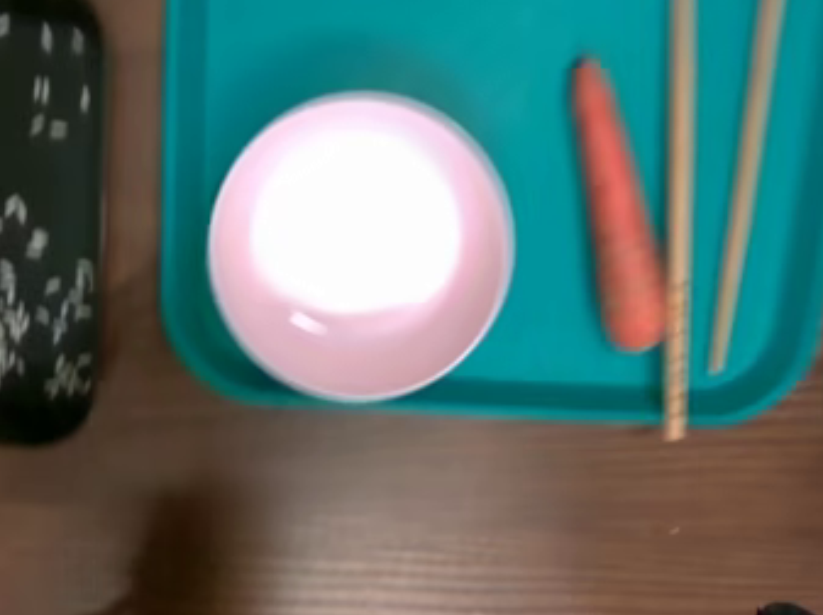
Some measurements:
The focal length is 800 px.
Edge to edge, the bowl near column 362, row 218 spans 11.9 centimetres.
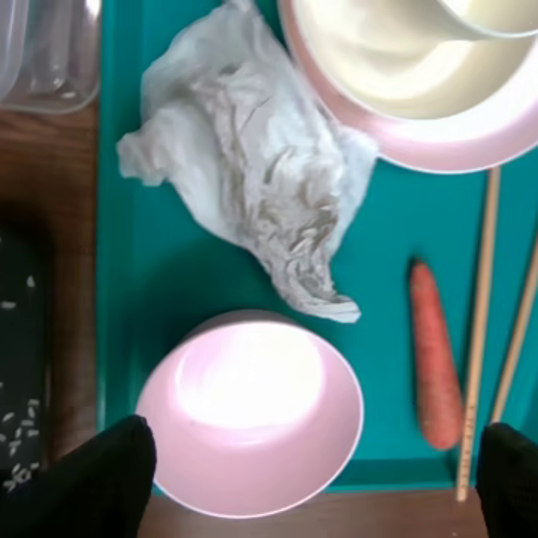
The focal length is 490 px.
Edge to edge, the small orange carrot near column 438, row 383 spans 2.2 centimetres.
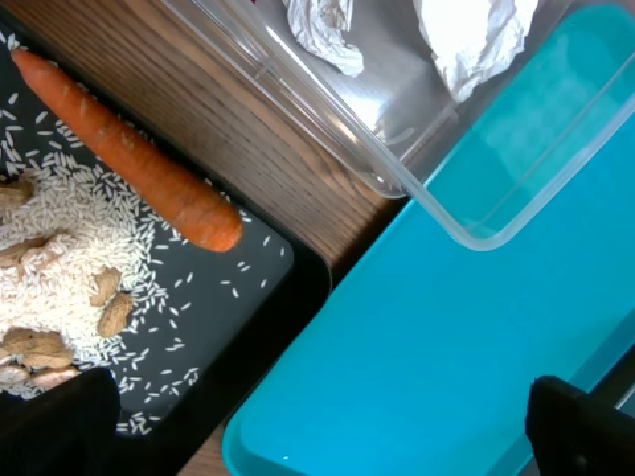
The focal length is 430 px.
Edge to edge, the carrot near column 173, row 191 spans 2.0 centimetres.
